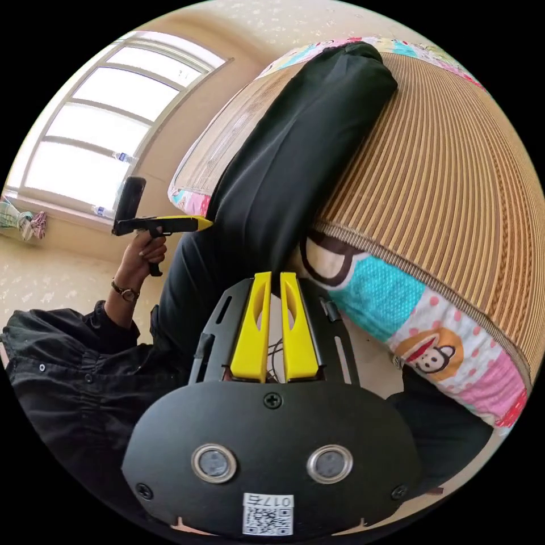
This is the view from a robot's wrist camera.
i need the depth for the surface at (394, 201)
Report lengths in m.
0.103 m

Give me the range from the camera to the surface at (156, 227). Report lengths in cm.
22.1 cm

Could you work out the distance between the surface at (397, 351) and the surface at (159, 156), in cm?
152.8 cm

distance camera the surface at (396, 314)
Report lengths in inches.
3.9 in

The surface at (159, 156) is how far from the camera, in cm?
78.5 cm

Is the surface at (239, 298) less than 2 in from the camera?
No

